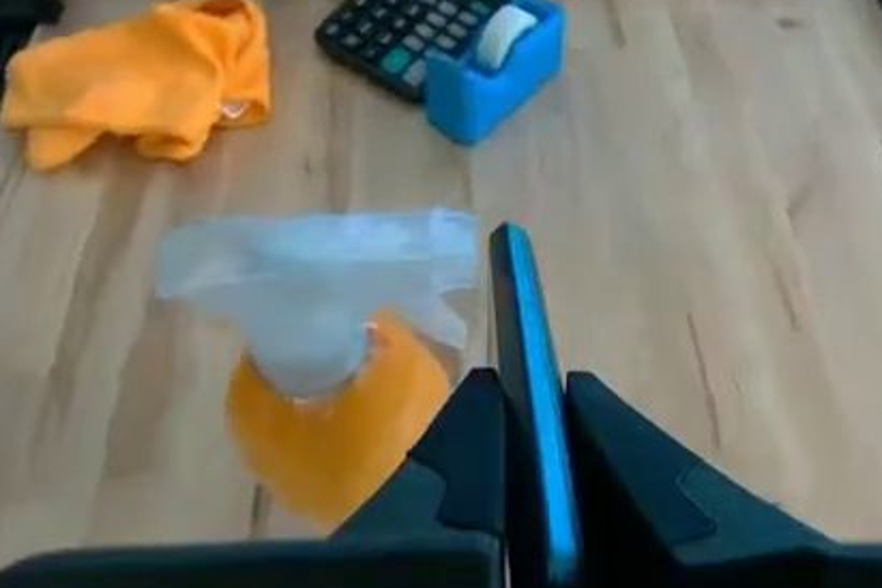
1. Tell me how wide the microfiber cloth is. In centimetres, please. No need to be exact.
The real-world width of the microfiber cloth is close to 10cm.
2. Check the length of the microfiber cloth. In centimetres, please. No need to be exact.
Judging from the image, the microfiber cloth is about 19cm long.
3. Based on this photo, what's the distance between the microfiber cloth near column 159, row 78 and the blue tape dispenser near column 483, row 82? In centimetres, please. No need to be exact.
The microfiber cloth near column 159, row 78 and the blue tape dispenser near column 483, row 82 are 23cm apart.
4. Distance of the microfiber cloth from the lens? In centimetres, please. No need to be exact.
The estimated depth of the microfiber cloth from the camera is 50cm.
